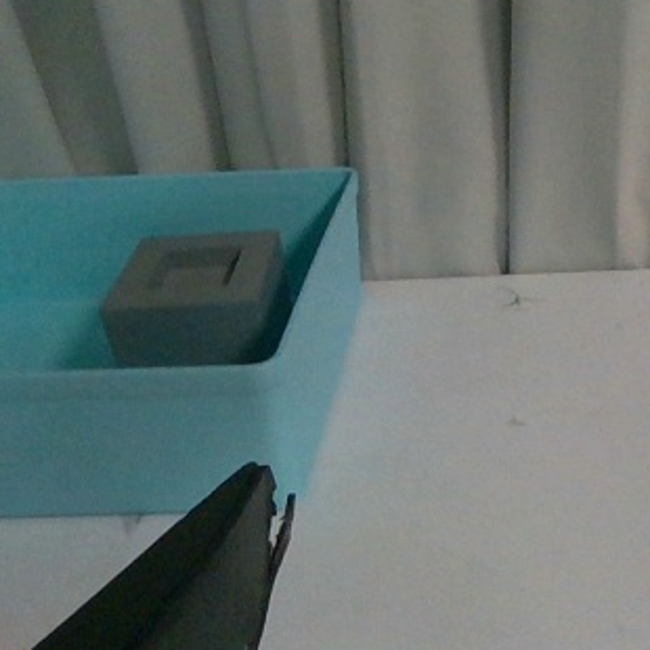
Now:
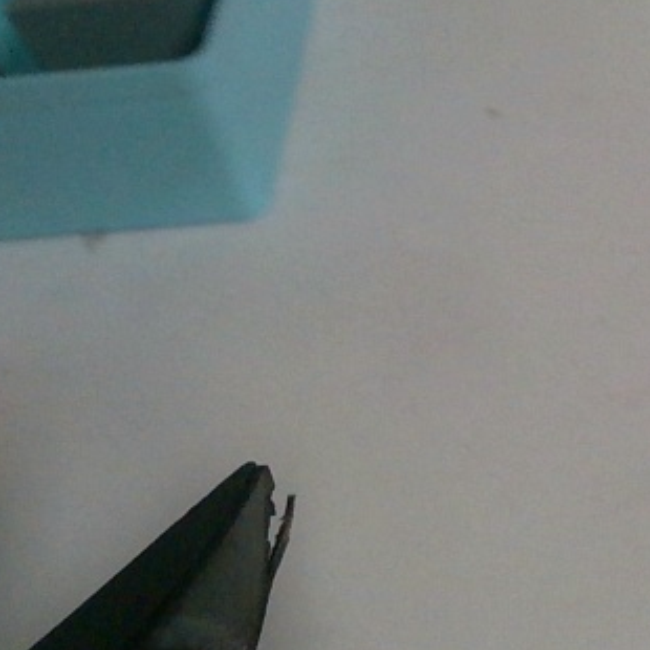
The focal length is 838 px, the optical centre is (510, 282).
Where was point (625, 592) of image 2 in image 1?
out of view
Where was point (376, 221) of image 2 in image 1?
[401, 519]
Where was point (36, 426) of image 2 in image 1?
out of view
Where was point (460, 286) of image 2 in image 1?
[479, 588]
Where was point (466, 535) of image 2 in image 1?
out of view
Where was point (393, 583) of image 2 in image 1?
out of view
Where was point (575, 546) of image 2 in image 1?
out of view
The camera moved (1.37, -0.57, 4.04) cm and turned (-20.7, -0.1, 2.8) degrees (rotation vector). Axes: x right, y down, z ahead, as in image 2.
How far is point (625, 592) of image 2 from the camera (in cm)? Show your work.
Same point in image 1: out of view, so can't triangulate
Depth by eye ~ 31.2 cm
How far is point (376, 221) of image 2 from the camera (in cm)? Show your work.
Same point in image 1: (401, 519)
Lens distortion: small
Corrected for the turn = (401, 519) rotated by (20.7, 0.1, -2.8) degrees = (410, 215)
Shift in x = 410 - 376 = 34 px
Pixels from centre = 410 - 510 = -100 px
Depth = (focal length * move right - pixels from centre * move ahead) / shift = (838 * 1.37 - (-100) * 4.04) / 34 = (1148.06 - (-404)) / 34 = 1552.06 / 34 = 45.6 cm
